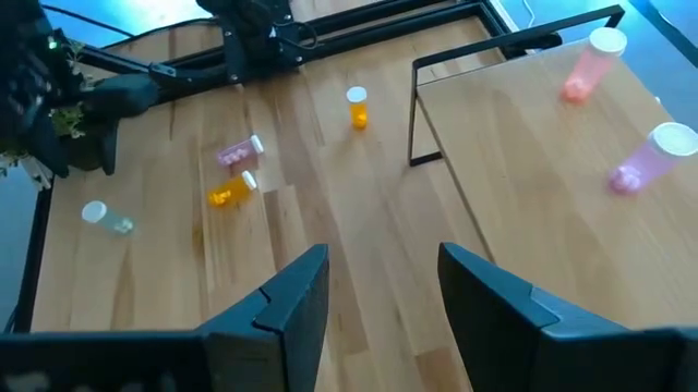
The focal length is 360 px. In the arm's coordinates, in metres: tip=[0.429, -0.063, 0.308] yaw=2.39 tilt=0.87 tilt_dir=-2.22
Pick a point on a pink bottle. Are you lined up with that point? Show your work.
Pink bottle: pixel (670, 145)
Where the gripper would land, going straight down: (402, 352)
Gap right in the image ≈ 0.182 m
Gap up in the image ≈ 0.104 m
Image right, in the arm's axes = (cos(yaw), sin(yaw)) = (cos(2.39), sin(2.39)) = (-0.731, 0.683)
Image up, in the arm's axes = (-sin(yaw), cos(yaw)) = (-0.683, -0.731)
Move = gap right * image right + gap up * image up = 0.182 * (-0.731, 0.683) + 0.104 * (-0.683, -0.731) = (-0.204, 0.048) m
New position = tip + move = (0.429, -0.063) + (-0.204, 0.048) = (0.225, -0.015) m
Distance to move = sqrt((-0.204)^2 + 0.048^2) = 0.210 m
Lined up (within 0.02 m)? 0.210 >= 0.02, so no
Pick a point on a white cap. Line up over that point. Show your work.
White cap: pixel (606, 38)
Where the gripper would land, going straight down: (402, 352)
Gap right in the image ≈ 0.173 m
Gap up in the image ≈ 0.204 m
Image right, in the arm's axes = (cos(yaw), sin(yaw)) = (cos(2.39), sin(2.39)) = (-0.731, 0.683)
Image up, in the arm's axes = (-sin(yaw), cos(yaw)) = (-0.683, -0.731)
Move = gap right * image right + gap up * image up = 0.173 * (-0.731, 0.683) + 0.204 * (-0.683, -0.731) = (-0.266, -0.031) m
New position = tip + move = (0.429, -0.063) + (-0.266, -0.031) = (0.163, -0.094) m
Distance to move = sqrt((-0.266)^2 + (-0.031)^2) = 0.268 m
Lined up already (within 0.02 m)? 0.268 >= 0.02, so no
